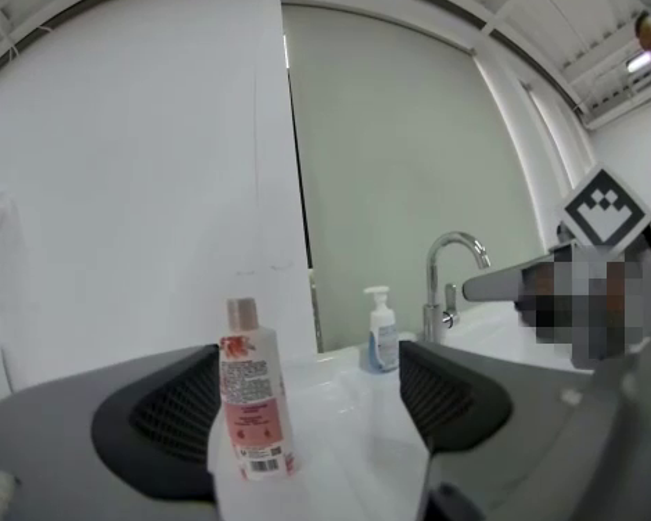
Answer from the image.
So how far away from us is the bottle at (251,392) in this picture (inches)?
It's 7.0in away.
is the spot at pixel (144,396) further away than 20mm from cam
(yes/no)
yes
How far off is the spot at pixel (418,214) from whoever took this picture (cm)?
It's 69.8cm away.
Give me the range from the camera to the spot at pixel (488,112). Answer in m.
I'd say 0.962m.
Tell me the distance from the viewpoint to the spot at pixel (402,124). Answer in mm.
Depth: 729mm.
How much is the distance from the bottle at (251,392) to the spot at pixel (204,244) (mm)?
319mm or so.
